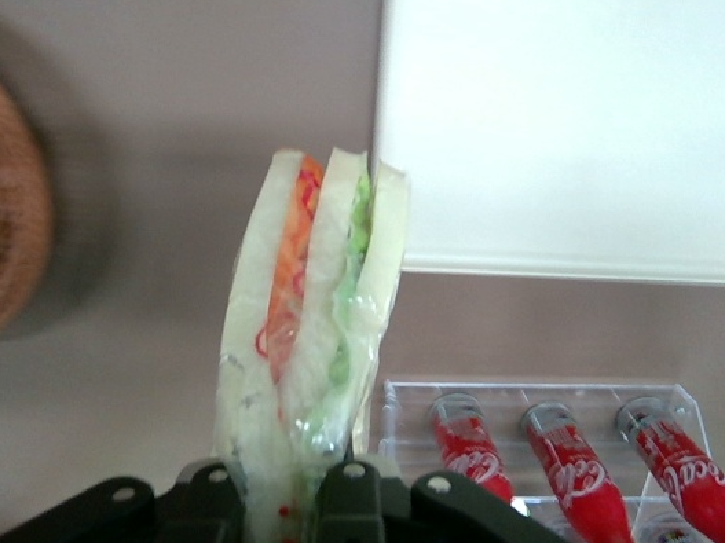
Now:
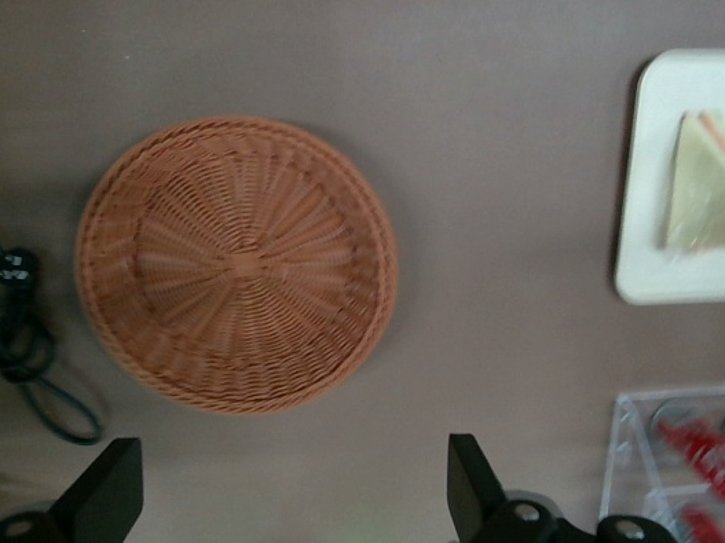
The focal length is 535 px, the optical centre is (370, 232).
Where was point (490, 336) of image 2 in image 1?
[214, 297]
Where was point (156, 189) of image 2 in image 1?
out of view
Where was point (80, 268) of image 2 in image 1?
out of view
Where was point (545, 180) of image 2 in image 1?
[271, 106]
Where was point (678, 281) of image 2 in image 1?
[454, 251]
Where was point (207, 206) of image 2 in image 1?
out of view
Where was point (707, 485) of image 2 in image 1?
hidden
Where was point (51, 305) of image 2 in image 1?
out of view
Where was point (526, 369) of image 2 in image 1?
hidden
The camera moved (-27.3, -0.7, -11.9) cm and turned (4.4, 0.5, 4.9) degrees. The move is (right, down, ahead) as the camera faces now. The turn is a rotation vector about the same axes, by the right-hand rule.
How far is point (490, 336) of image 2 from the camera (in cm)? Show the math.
In image 1: (214, 297)
Lens distortion: small
Corrected for the turn = (214, 297) rotated by (-4.4, -0.5, -4.9) degrees = (215, 353)
Disparity in x = 215 − 490 = -275 px
Pixels from centre = 215 − 370 = -155 px
Depth = (focal length × move right − pixels from centre × move ahead) ÷ disparity = (535 × (-27.3) − (-155) × (-11.9)) ÷ (-275) = (-14605.5 − 1844.5) ÷ (-275) = -16450 ÷ (-275) = 59.8 cm
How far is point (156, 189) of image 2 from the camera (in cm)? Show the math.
In image 1: out of view, so can't triangulate
Depth by eye ≈ 50.0 cm
